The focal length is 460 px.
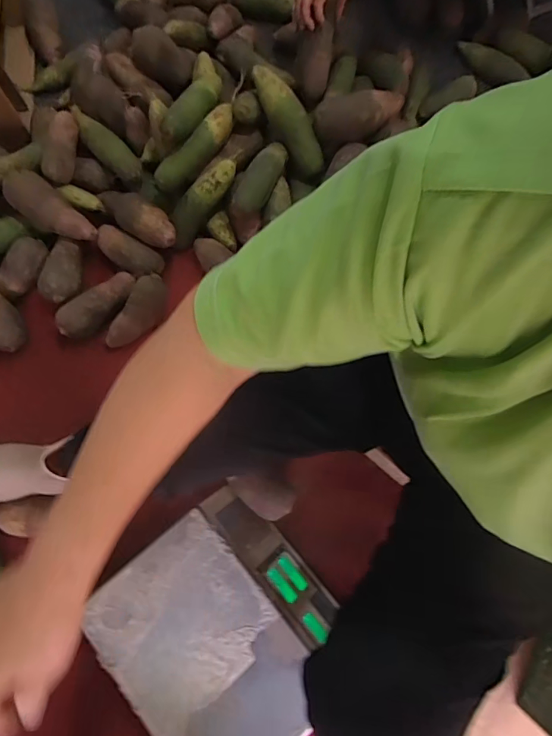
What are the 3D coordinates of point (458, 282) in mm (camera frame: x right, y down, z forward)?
(78, -36, 195)

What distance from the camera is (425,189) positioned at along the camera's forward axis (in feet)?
0.612

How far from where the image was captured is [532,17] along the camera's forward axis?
3.673ft

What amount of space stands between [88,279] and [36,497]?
42.9 centimetres

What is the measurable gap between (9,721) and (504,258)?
0.415 meters

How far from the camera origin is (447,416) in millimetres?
302

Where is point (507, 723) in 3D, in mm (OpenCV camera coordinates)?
(358, 550, 712)

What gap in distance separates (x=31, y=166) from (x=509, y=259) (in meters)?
0.981

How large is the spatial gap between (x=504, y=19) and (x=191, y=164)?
892 millimetres

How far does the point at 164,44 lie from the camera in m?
0.909

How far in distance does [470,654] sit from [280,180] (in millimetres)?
810

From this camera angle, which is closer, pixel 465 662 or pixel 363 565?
pixel 465 662

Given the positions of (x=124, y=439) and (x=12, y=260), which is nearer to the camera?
(x=124, y=439)

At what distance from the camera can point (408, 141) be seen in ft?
0.634

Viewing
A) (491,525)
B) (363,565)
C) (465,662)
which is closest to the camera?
(491,525)

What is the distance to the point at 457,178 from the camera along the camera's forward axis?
0.580 ft

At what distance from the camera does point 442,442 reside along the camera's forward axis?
31.7 centimetres

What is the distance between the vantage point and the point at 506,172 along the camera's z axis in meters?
0.167

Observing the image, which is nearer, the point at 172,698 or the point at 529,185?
the point at 529,185

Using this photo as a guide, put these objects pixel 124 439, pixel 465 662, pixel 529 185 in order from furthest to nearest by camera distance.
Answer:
pixel 465 662
pixel 124 439
pixel 529 185

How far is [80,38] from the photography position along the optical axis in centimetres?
106.7

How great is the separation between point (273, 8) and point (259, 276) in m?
1.145

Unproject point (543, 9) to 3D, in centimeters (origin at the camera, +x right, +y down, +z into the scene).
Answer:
(64.2, -86.2, 110.4)
